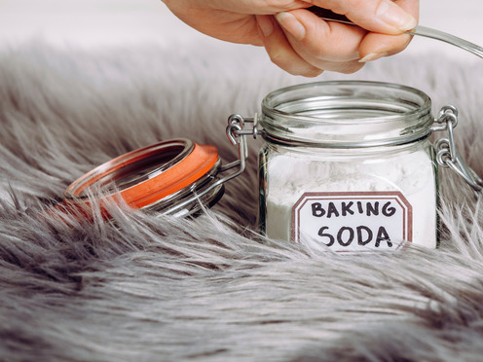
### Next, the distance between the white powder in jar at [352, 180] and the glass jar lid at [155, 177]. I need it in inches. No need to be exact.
Close to 4 in.

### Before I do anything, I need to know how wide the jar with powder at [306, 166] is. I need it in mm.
The jar with powder at [306, 166]: about 80 mm.

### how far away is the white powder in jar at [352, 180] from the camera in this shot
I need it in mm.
The white powder in jar at [352, 180] sits about 531 mm away.

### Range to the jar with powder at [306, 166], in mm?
I'd say 537 mm.

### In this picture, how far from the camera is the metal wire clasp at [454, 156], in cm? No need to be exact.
It's roughly 57 cm from the lens.

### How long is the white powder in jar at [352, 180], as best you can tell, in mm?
About 85 mm.

